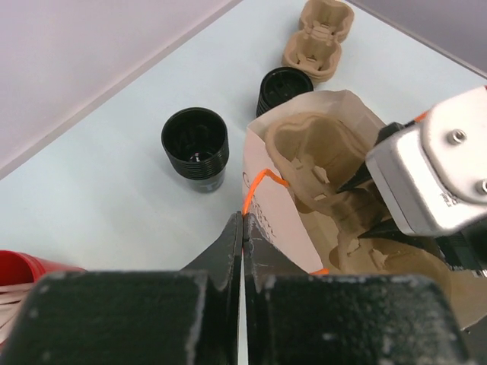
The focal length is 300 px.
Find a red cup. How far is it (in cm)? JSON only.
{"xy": [19, 268], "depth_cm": 38.0}
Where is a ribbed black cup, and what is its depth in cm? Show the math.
Location: (284, 83)
Opposite edges: (259, 96), (305, 74)
Span in the image = √((305 - 259)² + (96 - 74)²) = 51 px
Actual span ≈ 9.0 cm
Distance from the camera = focal length × actual span / span in the image = 300 × 9.0 / 51 = 52.9 cm
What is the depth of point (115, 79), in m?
0.608
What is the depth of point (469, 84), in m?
0.625
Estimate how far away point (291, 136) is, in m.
0.287
